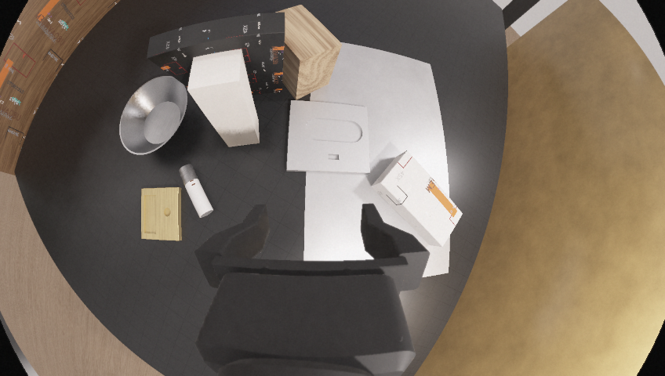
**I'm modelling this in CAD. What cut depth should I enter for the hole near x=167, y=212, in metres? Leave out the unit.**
0.006

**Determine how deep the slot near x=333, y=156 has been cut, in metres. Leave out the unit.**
0.005

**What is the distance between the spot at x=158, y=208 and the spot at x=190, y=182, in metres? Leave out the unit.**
0.066

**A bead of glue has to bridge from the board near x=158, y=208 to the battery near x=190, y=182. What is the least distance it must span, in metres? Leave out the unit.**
0.011

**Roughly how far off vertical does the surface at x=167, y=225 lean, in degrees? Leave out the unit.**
90

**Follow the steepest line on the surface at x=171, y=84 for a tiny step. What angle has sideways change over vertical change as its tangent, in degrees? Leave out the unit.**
34

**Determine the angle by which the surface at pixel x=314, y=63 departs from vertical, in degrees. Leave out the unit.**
0

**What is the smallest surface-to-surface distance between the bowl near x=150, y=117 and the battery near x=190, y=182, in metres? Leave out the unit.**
0.039

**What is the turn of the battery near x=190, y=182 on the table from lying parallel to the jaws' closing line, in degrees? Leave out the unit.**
58

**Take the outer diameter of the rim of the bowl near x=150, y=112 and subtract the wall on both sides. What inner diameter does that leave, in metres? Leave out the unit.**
0.119

